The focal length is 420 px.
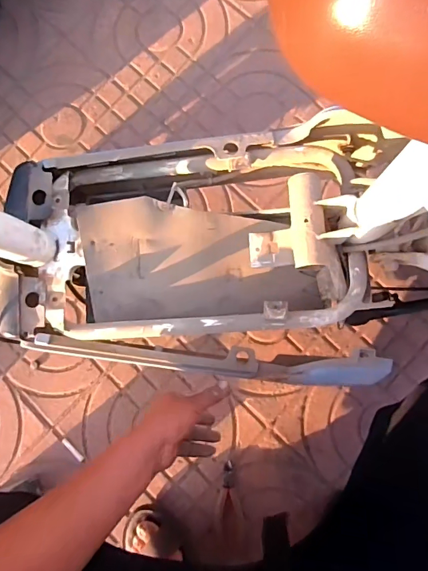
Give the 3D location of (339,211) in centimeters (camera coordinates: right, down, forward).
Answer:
(16.4, -9.6, 54.2)

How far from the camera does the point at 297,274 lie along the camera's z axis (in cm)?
63.6

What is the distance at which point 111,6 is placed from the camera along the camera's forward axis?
3.040 ft

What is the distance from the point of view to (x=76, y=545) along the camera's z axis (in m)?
0.392

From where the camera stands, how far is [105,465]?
0.423 metres

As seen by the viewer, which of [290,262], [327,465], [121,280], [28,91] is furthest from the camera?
[28,91]

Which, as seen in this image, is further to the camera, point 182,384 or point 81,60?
point 81,60

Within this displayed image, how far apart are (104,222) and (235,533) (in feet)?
1.991

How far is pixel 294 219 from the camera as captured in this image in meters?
0.515

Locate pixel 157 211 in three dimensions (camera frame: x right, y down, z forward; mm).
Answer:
(-78, -102, 571)

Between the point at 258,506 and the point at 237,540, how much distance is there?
0.072 meters

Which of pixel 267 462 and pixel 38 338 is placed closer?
pixel 38 338

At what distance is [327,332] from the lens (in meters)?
0.807

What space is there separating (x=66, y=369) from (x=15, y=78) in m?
0.647

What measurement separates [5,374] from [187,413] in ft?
1.623

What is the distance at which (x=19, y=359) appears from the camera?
83.5 centimetres

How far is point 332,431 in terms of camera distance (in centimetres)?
77.9

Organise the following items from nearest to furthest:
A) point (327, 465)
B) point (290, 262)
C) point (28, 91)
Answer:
1. point (290, 262)
2. point (327, 465)
3. point (28, 91)

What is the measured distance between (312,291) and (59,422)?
557 millimetres

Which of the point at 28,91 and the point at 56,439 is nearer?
the point at 56,439

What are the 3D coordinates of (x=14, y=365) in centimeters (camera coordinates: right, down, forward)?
(-40.1, 16.2, 83.4)

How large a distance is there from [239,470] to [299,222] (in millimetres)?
506

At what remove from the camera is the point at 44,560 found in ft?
1.186
